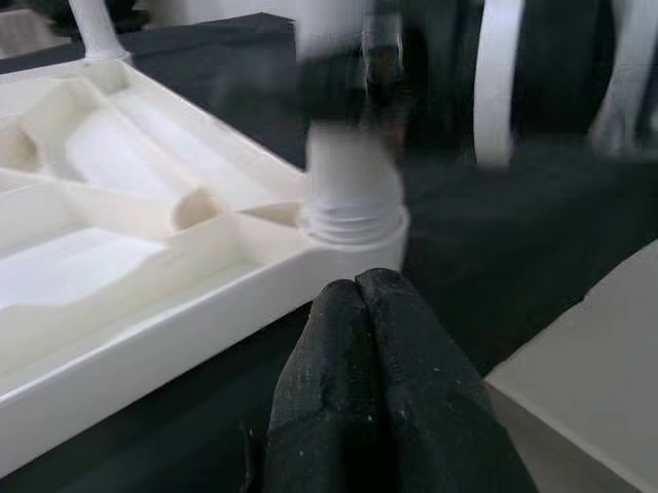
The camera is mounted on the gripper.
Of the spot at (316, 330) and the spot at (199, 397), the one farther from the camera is the spot at (199, 397).
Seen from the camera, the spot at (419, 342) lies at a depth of 6.8 centimetres.
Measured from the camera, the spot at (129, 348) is 14.4 centimetres away.
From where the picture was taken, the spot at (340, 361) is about 6.4 centimetres away.
